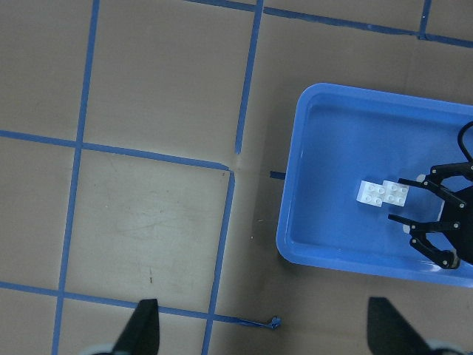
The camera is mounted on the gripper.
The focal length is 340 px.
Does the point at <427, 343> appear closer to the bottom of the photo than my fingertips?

Yes.

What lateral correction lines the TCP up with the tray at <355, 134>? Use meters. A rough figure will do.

0.17 m to the right.

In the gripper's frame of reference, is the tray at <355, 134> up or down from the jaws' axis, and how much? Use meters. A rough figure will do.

0.09 m up.

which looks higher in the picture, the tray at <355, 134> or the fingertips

The tray at <355, 134>.

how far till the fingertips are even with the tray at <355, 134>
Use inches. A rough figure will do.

15 in.

